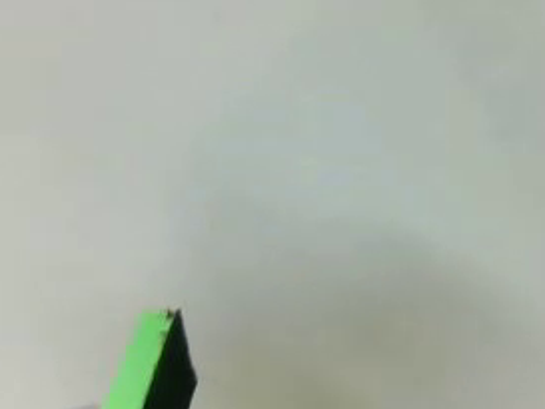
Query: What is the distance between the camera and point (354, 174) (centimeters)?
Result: 29.5 cm
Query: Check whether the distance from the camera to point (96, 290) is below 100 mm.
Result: no
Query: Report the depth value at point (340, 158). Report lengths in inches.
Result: 11.6 in
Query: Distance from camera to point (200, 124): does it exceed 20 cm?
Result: yes
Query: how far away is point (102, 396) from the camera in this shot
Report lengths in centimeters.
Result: 29.3 cm
